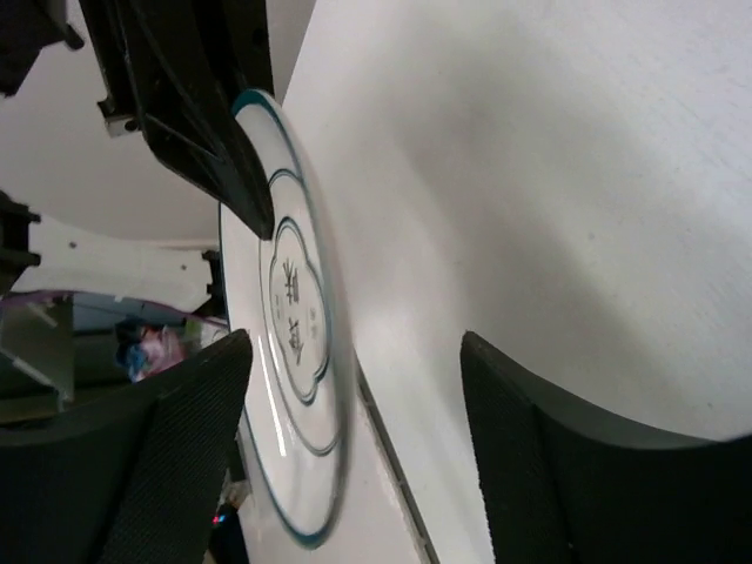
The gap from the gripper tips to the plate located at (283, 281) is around 7.2 cm.
